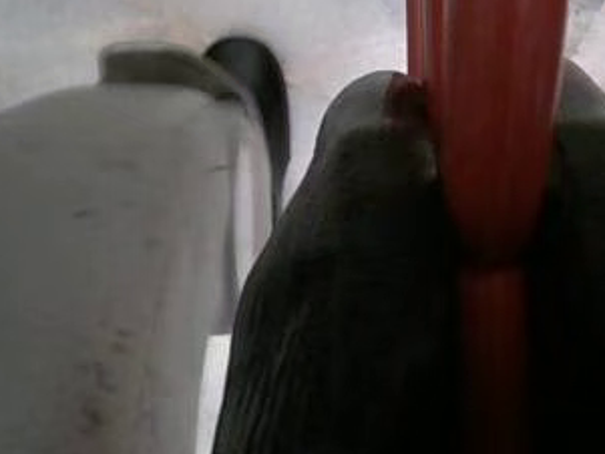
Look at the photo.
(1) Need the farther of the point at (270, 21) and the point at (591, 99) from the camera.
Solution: Between the point at (270, 21) and the point at (591, 99), the object deeper in the scene is the point at (270, 21).
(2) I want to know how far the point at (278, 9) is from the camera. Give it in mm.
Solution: The scene depth at the point at (278, 9) is 596 mm.
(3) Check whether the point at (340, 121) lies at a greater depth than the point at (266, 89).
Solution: no
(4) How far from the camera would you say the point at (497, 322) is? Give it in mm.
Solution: The point at (497, 322) lies at roughly 63 mm from the camera.
